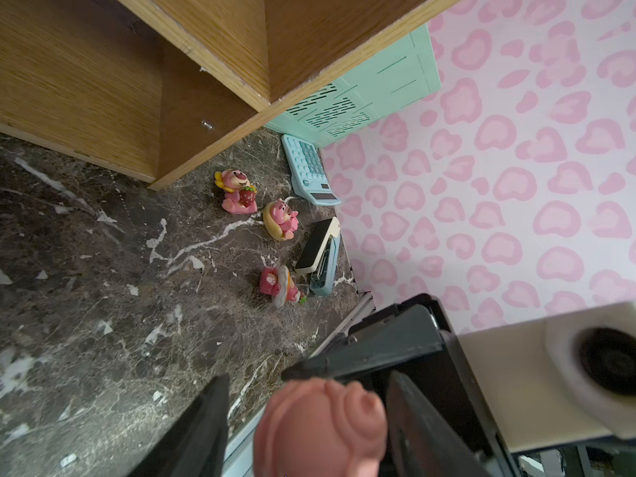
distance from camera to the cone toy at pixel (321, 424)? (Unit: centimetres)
7 cm.

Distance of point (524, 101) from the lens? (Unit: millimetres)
542 mm.

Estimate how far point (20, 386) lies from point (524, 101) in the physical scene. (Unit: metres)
0.79 m.

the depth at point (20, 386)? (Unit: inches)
7 in.

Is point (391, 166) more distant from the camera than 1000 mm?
No.

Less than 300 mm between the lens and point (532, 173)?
No.

